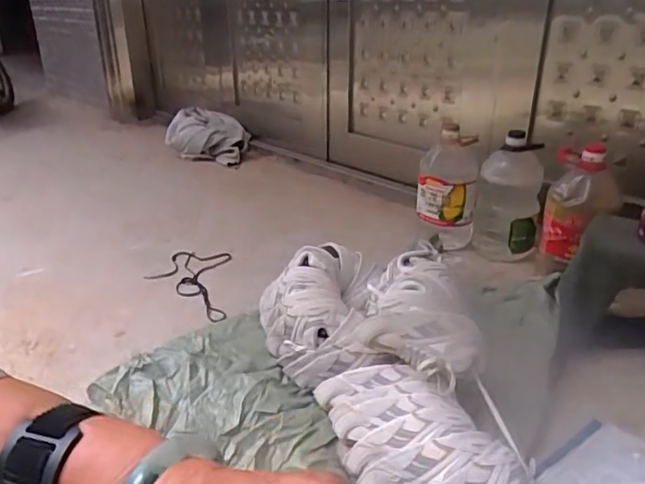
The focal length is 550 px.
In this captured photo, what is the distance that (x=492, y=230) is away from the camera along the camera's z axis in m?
1.536

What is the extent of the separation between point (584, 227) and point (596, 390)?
1.341 ft

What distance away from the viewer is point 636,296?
116.0 centimetres

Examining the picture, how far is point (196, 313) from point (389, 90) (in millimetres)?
1119

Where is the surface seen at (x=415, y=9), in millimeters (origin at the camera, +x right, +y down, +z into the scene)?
(341, -861, 2068)

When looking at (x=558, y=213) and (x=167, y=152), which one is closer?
(x=558, y=213)

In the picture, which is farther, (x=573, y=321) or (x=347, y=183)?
(x=347, y=183)

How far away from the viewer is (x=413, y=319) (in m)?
0.942

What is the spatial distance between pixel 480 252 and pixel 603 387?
57.8cm

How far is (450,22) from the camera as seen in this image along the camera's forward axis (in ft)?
6.794

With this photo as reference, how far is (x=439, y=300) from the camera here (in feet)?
3.467

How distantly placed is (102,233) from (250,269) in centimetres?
64.9

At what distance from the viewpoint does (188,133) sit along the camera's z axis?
2583mm

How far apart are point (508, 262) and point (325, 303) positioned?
65.8 centimetres

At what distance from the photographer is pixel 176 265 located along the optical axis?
1.579 metres

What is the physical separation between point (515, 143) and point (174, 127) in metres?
1.716

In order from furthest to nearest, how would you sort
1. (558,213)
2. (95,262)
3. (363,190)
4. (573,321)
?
1. (363,190)
2. (95,262)
3. (558,213)
4. (573,321)

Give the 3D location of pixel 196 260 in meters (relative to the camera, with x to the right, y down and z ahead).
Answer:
(-0.376, 0.056, 1.625)

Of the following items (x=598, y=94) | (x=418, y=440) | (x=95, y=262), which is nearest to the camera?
(x=418, y=440)

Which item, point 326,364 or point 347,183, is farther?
point 347,183

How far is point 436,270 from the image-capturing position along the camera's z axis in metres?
1.067

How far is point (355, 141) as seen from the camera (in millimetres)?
2130

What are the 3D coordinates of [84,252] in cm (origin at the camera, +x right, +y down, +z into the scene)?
(-76.9, 3.5, 173.9)
